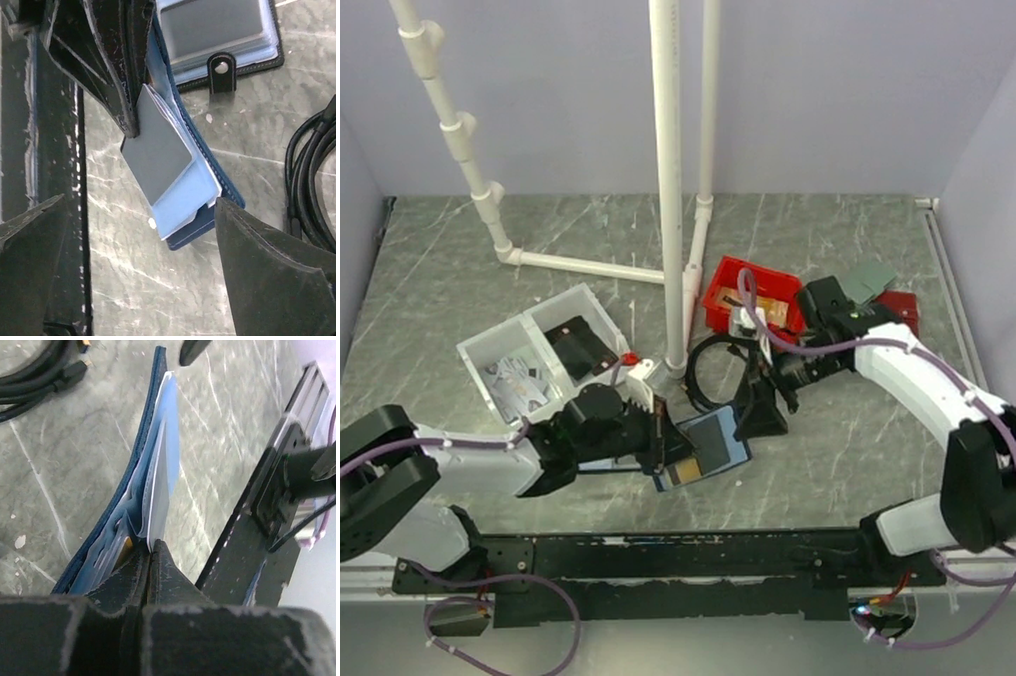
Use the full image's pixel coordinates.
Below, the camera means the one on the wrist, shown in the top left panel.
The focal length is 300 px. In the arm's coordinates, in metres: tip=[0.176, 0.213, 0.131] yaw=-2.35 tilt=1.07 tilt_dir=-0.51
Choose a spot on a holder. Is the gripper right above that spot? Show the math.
Holder: at (191, 234)
Going straight down, the gripper lands at: (173, 205)
Offset right in the image ≈ 0.005 m
Offset up in the image ≈ -0.019 m
Image right, in the arm's axes = (cos(yaw), sin(yaw)) = (cos(-2.35), sin(-2.35)) = (-0.703, -0.711)
Image up, in the arm's axes = (-sin(yaw), cos(yaw)) = (0.711, -0.703)
Move = offset right * image right + offset up * image up = 0.005 * (-0.703, -0.711) + (-0.019) * (0.711, -0.703) = (-0.017, 0.010) m
Goal = tip + move = (0.176, 0.213) + (-0.017, 0.010) = (0.159, 0.223) m
Length of the move = sqrt((-0.017)^2 + 0.010^2) = 0.01972 m
Lined up (within 0.02 m)? 0.01972 < 0.02, so yes
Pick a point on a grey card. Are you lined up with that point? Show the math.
Grey card: at (157, 150)
Going straight down, the gripper lands at: (173, 205)
Offset right in the image ≈ -0.006 m
Offset up in the image ≈ 0.033 m
Image right, in the arm's axes = (cos(yaw), sin(yaw)) = (cos(-2.35), sin(-2.35)) = (-0.703, -0.711)
Image up, in the arm's axes = (-sin(yaw), cos(yaw)) = (0.711, -0.703)
Move = offset right * image right + offset up * image up = -0.006 * (-0.703, -0.711) + 0.033 * (0.711, -0.703) = (0.028, -0.019) m
Goal = tip + move = (0.176, 0.213) + (0.028, -0.019) = (0.204, 0.194) m
Length of the move = sqrt(0.028^2 + (-0.019)^2) = 0.034 m
Lined up (within 0.02 m)? 0.034 >= 0.02, so no
